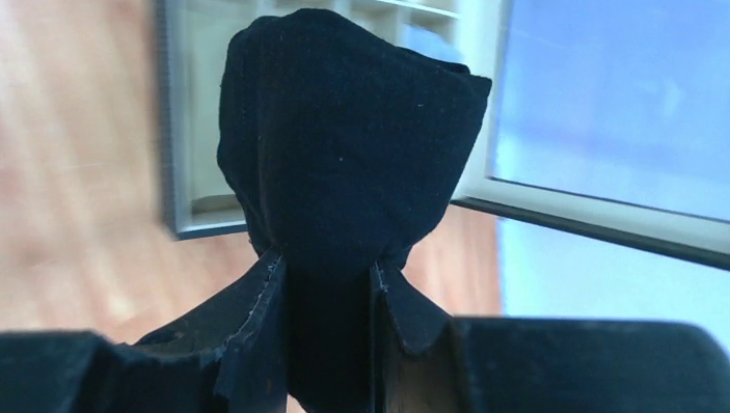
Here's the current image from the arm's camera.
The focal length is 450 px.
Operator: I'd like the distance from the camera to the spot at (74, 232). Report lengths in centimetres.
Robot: 28.6 cm.
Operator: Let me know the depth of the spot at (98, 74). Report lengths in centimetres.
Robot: 27.5 cm.
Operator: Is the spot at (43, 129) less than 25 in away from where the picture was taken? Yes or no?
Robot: Yes.
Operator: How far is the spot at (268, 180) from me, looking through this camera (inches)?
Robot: 4.9 in.
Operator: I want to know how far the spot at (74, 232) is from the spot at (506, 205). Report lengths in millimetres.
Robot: 346 mm.
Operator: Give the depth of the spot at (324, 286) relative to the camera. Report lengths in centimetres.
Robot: 12.3 cm.
